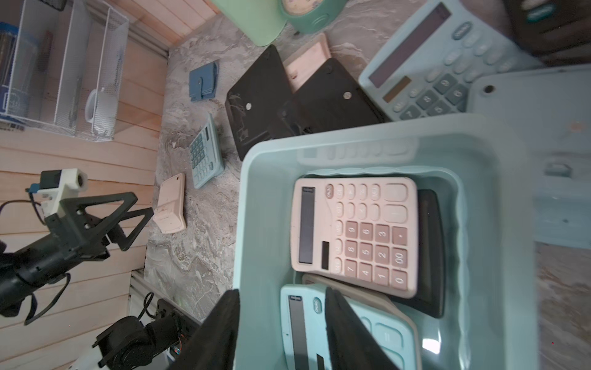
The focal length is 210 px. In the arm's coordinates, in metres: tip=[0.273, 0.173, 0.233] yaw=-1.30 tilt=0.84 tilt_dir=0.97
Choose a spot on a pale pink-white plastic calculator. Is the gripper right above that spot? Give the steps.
Pale pink-white plastic calculator: pixel (354, 242)
Spot straight below the gripper: (374, 250)
Error right in the image: about -0.022 m
Error up in the image: about 0.007 m
Image right, in the arm's axes = (cos(yaw), sin(yaw)) = (cos(-1.30), sin(-1.30)) = (0.267, -0.964)
Image up, in the arm's axes = (-sin(yaw), cos(yaw)) = (0.964, 0.267)
Move = error right * image right + error up * image up = -0.022 * (0.267, -0.964) + 0.007 * (0.964, 0.267) = (0.001, 0.023) m
Target = tip + move = (0.273, 0.173) + (0.001, 0.023) = (0.274, 0.196) m
Length of the move = sqrt(0.001^2 + 0.023^2) = 0.023 m
Lined up (within 0.02 m)? 0.023 >= 0.02, so no
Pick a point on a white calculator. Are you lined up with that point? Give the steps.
White calculator: pixel (444, 49)
Spot straight below the gripper: (374, 250)
Error right in the image: about 0.081 m
Error up in the image: about 0.211 m
Image right, in the arm's axes = (cos(yaw), sin(yaw)) = (cos(-1.30), sin(-1.30)) = (0.267, -0.964)
Image up, in the arm's axes = (-sin(yaw), cos(yaw)) = (0.964, 0.267)
Move = error right * image right + error up * image up = 0.081 * (0.267, -0.964) + 0.211 * (0.964, 0.267) = (0.225, -0.022) m
Target = tip + move = (0.273, 0.173) + (0.225, -0.022) = (0.498, 0.151) m
Length of the move = sqrt(0.225^2 + (-0.022)^2) = 0.226 m
Lined up (within 0.02 m)? 0.226 >= 0.02, so no
